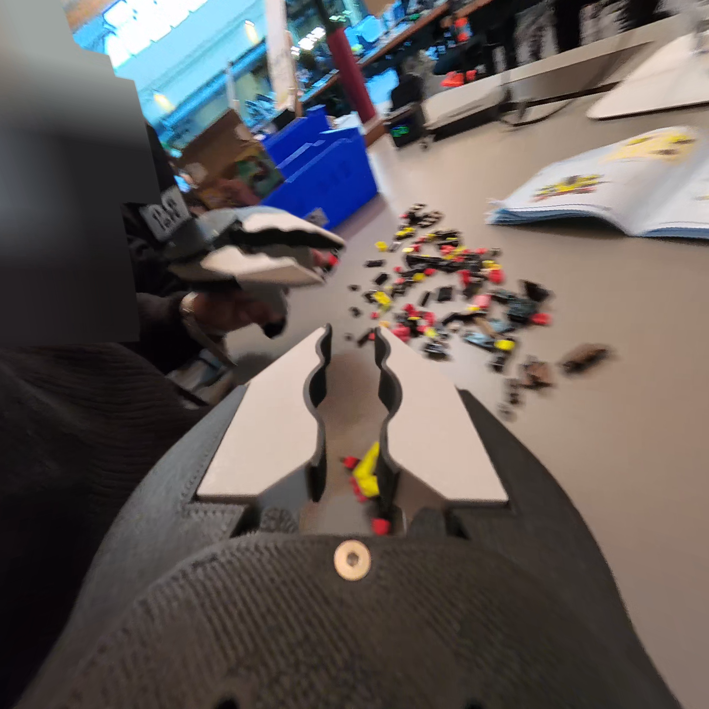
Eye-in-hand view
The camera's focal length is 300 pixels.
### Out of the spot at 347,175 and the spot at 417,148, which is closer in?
spot at 347,175

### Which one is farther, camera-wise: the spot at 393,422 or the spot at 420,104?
spot at 420,104

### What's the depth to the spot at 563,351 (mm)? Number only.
189

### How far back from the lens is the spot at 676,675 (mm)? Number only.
100

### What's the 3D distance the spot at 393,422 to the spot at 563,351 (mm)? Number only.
164

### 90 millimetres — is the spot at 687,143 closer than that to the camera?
no

